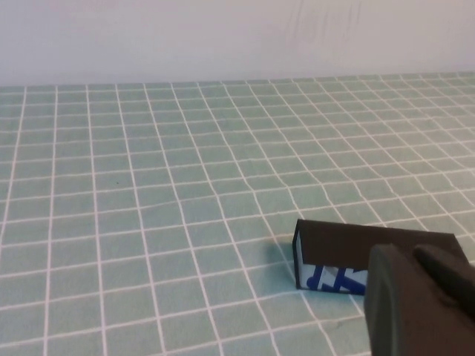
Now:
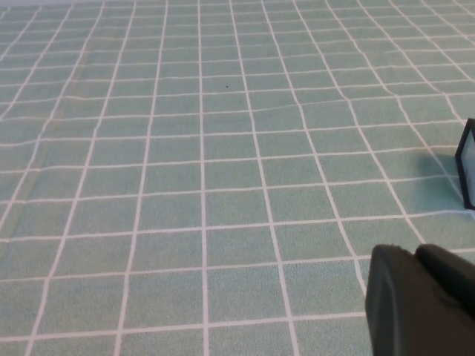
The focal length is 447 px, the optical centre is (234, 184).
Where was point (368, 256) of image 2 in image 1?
[229, 339]
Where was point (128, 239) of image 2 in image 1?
[40, 345]
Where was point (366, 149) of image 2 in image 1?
[230, 241]
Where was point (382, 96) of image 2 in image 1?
[243, 190]
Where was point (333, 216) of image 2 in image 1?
[205, 306]
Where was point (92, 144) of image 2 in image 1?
[1, 252]
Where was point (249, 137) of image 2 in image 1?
[138, 235]
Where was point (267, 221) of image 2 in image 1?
[154, 315]
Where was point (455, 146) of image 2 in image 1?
[292, 234]
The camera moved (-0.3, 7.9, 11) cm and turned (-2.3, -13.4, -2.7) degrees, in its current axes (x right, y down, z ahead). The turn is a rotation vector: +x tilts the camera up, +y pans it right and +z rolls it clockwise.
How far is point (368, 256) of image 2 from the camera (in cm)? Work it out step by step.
Match in image 1: (229, 339)
Lens distortion: small
With the camera's turn undone = (229, 339) rotated by (2.3, 13.4, 2.7) degrees = (327, 324)
Shift in y = 324 − 256 = 68 px
Pixels from centre = 324 − 184 = 140 px
Depth = (focal length × move down − pixels from centre × move ahead) / shift = (447 × 7.9 − 140 × 11) / 68 = (3531.3 − 1540) / 68 = 1991.3 / 68 = 29.3 cm
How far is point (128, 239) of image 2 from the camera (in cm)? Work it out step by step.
Match in image 1: (40, 345)
Lens distortion: small
With the camera's turn undone = (40, 345) rotated by (2.3, 13.4, 2.7) degrees = (150, 308)
Shift in y = 308 − 239 = 69 px
Pixels from centre = 308 − 184 = 124 px
Depth = (focal length × move down − pixels from centre × move ahead) / shift = (447 × 7.9 − 124 × 11) / 69 = (3531.3 − 1364) / 69 = 2167.3 / 69 = 31.4 cm
